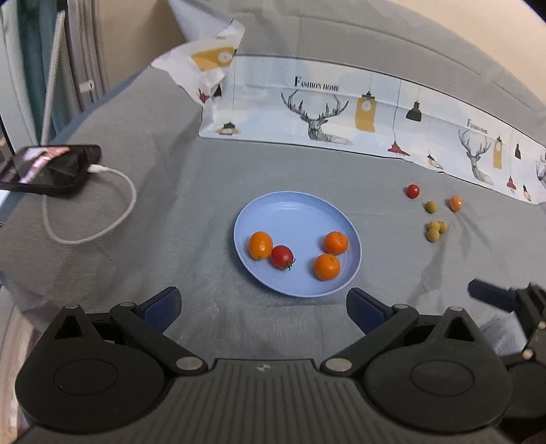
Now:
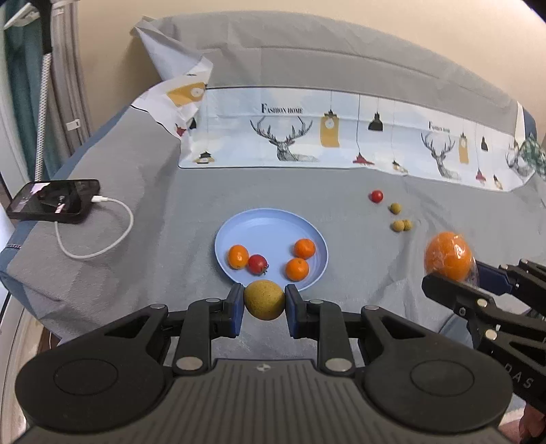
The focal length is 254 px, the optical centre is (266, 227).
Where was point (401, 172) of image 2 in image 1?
[436, 168]
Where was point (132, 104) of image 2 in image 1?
[151, 64]
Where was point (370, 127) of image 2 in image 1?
[408, 116]
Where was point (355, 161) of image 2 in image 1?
[390, 149]
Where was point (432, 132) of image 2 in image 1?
[469, 130]
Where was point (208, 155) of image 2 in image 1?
[232, 126]
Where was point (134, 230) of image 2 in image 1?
[139, 208]
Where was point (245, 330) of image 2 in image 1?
[261, 335]
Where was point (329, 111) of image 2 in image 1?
[368, 93]
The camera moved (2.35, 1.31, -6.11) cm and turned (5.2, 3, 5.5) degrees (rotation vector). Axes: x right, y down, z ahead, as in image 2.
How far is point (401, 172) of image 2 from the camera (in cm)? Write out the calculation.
Match in image 1: (436, 168)
Lens distortion: too large to triangulate
Estimated depth ≈ 71.0 cm
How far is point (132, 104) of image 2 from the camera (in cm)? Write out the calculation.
Match in image 1: (151, 64)
Lens distortion: too large to triangulate
Estimated depth ≈ 47.4 cm
